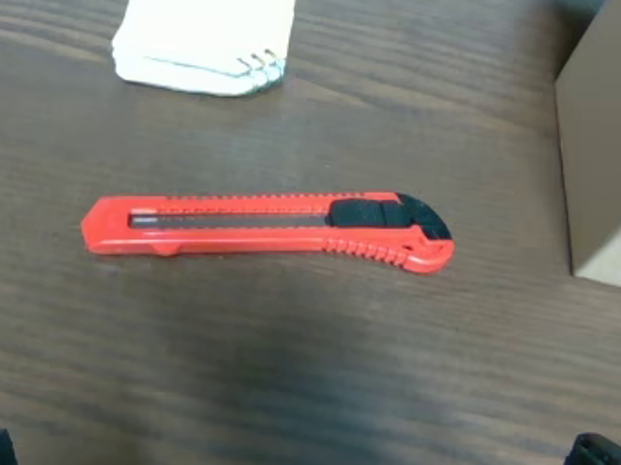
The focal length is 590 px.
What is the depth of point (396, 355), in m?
0.221
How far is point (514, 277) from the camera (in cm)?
24.9
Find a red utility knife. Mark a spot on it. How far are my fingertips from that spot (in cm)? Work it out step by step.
Where the fingertips would meet: at (282, 464), depth ≈ 9.5 cm
Red utility knife: at (376, 226), depth ≈ 24.0 cm
Forward = object depth - fingertip depth = 24.0 - 9.5 = 14.5 cm
Right of the fingertips ≈ 3.7 cm
Down from the fingertips ≈ -4.6 cm
Straight-line distance = √(forward² + right² + down²) = √(14.5² + 3.7² + (-4.6)²) = 15.7 cm
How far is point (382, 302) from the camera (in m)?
0.233
